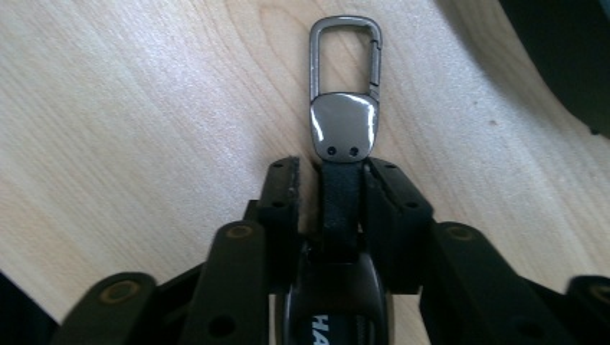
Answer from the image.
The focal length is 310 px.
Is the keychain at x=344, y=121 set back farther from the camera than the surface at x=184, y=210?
no

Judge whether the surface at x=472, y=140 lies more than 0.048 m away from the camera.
yes

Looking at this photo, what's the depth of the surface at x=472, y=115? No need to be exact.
around 10 cm

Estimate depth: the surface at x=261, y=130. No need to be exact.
around 10 cm

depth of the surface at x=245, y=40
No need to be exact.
around 10 cm

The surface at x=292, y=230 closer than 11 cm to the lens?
yes

